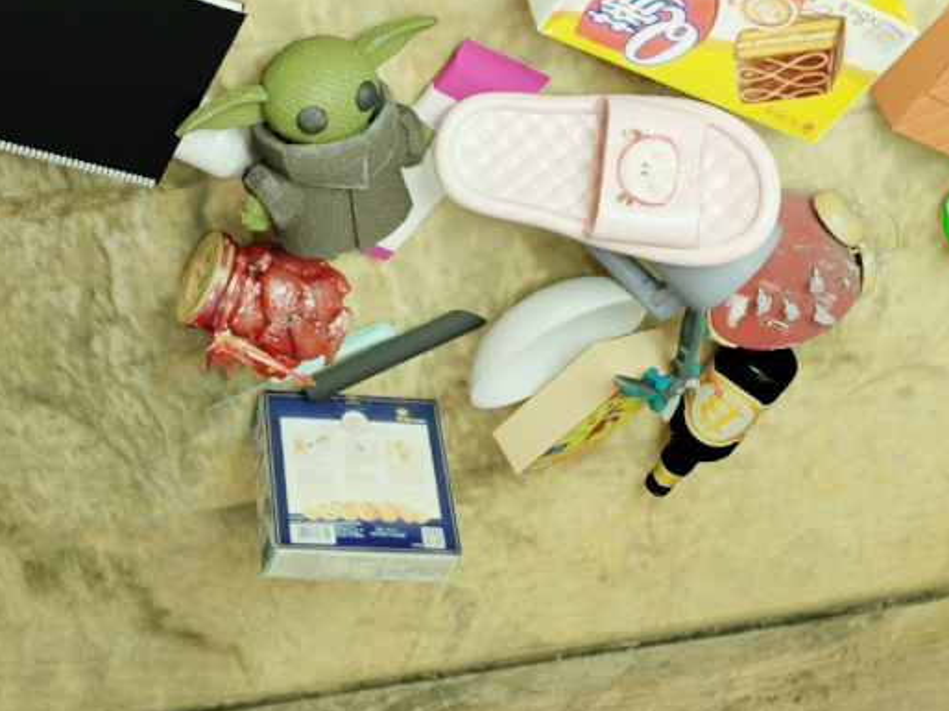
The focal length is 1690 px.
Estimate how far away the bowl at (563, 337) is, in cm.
124.6
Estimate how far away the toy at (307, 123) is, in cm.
106.8
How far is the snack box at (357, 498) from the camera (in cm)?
128.3
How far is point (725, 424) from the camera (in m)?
1.331
